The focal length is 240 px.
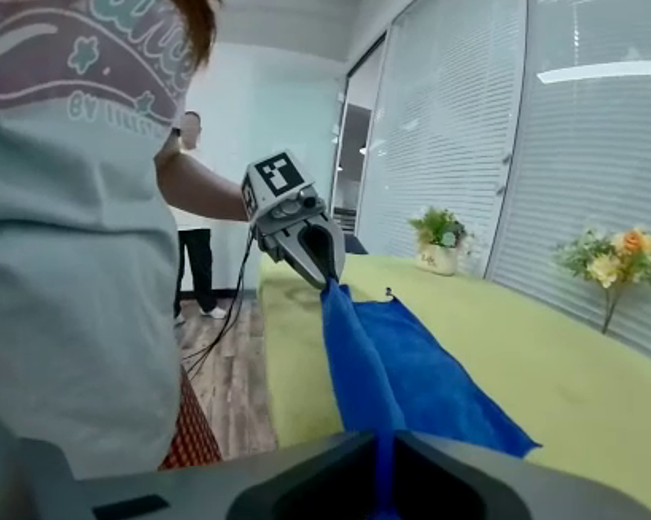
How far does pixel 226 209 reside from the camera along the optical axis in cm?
42.3

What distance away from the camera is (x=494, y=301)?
41.4 centimetres

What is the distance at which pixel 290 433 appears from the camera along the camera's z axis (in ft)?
0.407

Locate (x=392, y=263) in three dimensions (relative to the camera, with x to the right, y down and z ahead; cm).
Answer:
(19.4, 0.6, 69.2)

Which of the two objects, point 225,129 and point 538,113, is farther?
point 225,129

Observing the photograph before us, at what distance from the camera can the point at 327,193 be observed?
97.76 inches

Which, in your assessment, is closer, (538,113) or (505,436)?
(505,436)

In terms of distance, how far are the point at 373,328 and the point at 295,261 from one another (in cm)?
14.1

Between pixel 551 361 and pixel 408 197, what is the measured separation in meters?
0.992

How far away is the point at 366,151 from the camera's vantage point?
1.596 metres

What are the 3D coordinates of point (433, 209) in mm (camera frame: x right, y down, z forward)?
(286, -148, 616)

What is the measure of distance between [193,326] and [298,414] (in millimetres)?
2058

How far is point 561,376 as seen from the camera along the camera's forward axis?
162 millimetres

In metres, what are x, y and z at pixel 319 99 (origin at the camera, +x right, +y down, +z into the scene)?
(-0.122, -1.593, 2.297)

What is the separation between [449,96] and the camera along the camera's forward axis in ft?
2.733

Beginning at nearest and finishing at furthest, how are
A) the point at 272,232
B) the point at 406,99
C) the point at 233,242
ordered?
the point at 272,232 → the point at 406,99 → the point at 233,242

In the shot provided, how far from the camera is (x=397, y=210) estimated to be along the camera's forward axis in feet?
3.866

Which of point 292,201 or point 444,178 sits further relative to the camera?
point 444,178

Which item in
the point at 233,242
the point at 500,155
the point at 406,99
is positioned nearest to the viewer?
the point at 500,155

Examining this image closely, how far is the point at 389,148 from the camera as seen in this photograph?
130.4 centimetres

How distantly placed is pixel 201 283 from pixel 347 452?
7.490ft

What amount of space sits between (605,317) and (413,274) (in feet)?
1.527

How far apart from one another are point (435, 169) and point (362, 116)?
6.260 feet
